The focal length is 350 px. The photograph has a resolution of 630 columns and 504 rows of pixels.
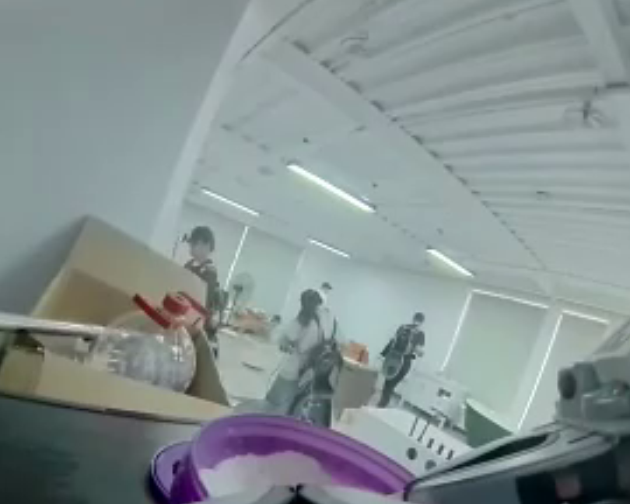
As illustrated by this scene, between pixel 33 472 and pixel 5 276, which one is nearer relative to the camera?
pixel 33 472

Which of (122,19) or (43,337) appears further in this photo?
(122,19)

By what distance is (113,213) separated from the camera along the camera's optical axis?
1239 millimetres

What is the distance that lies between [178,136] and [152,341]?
94.9cm

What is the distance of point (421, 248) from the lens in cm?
482.8

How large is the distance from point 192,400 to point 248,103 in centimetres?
308.8

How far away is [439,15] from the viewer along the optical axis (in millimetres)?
1649

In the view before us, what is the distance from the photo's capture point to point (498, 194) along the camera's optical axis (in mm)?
3248

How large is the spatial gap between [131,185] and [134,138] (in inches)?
7.04

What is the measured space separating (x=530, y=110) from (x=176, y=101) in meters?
2.029

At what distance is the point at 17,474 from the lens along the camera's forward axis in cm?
23.0

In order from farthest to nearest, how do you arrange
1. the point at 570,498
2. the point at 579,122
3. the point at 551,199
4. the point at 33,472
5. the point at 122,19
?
the point at 551,199, the point at 579,122, the point at 122,19, the point at 33,472, the point at 570,498

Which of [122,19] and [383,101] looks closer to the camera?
[122,19]

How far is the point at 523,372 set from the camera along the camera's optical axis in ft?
13.411

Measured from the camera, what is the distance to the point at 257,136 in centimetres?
388.6

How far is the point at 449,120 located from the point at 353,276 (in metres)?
2.806

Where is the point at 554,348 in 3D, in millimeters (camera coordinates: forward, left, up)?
(4153, -3239, -1186)

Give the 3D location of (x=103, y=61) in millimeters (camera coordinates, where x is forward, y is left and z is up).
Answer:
(1125, 748, 725)

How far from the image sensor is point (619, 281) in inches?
142.89

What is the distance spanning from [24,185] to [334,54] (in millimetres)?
1960

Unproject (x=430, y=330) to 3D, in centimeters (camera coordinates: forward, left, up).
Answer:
(456.3, -156.7, -101.8)

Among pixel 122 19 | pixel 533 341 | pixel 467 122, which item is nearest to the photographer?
pixel 122 19

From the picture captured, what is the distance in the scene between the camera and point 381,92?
2.496m
